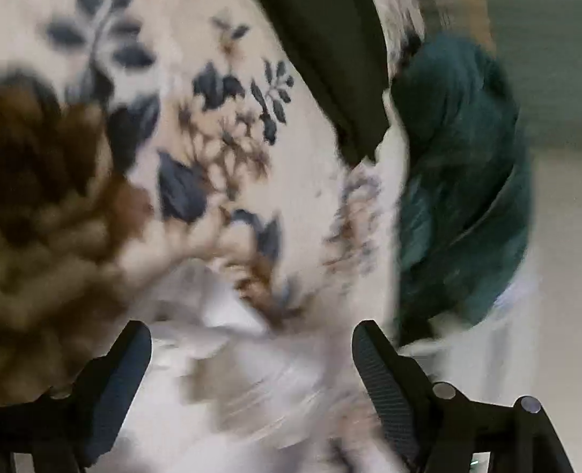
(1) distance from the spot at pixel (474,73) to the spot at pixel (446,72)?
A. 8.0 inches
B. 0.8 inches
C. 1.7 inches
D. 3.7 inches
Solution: A
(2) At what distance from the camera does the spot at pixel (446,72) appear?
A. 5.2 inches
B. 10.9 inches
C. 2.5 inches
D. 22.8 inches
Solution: D
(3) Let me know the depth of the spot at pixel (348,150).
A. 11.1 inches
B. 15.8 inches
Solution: B
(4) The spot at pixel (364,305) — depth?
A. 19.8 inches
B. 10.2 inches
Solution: A
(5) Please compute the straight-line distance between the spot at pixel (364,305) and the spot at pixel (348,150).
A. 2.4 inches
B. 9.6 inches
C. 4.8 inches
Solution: B
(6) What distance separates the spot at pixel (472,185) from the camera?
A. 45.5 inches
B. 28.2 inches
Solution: B
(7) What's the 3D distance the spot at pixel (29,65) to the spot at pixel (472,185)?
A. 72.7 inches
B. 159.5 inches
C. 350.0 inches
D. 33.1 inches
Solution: D
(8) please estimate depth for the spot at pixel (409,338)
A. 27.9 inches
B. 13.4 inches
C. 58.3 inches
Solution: A
